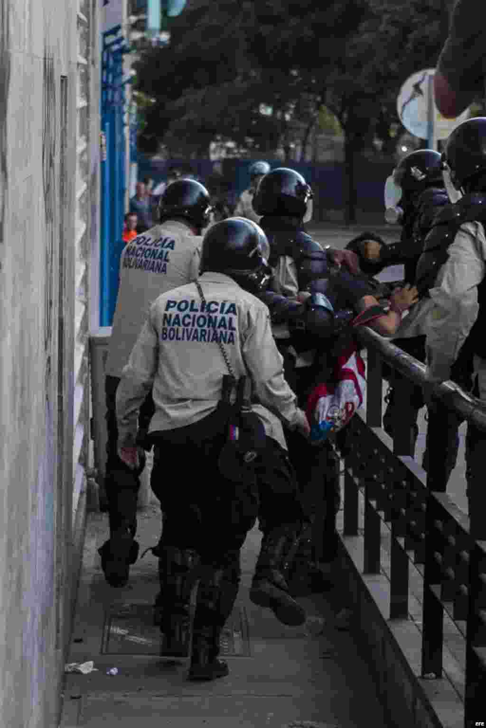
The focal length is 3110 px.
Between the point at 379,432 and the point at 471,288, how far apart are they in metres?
2.91

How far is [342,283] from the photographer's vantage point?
13541 millimetres

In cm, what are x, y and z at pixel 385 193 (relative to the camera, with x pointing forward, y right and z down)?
(1476, 68, -81)

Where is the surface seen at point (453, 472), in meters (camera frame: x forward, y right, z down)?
(18.31, 1.24, 0.64)

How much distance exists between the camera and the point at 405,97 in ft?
109

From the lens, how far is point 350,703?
1114 cm

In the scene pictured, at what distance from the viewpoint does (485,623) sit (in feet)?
26.5

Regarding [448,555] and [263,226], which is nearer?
[448,555]

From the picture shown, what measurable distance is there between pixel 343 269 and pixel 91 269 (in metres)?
5.55

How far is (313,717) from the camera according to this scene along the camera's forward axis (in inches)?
427

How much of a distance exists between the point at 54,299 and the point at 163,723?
7.34ft

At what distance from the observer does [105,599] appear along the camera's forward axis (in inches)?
540

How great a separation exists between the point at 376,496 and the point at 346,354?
146cm

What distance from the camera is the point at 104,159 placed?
27.5 metres

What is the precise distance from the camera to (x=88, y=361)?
17.2 meters

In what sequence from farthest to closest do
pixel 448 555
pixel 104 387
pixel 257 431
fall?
pixel 104 387, pixel 257 431, pixel 448 555

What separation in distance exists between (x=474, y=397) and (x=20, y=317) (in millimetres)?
2685

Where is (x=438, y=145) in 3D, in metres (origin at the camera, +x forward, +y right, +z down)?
(41.72, 2.63, -2.94)

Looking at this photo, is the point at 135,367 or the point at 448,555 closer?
the point at 448,555

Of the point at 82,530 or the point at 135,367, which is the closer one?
the point at 135,367

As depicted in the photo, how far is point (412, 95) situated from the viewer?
3318cm

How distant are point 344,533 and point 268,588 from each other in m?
3.01

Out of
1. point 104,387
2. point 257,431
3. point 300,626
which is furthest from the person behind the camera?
point 104,387
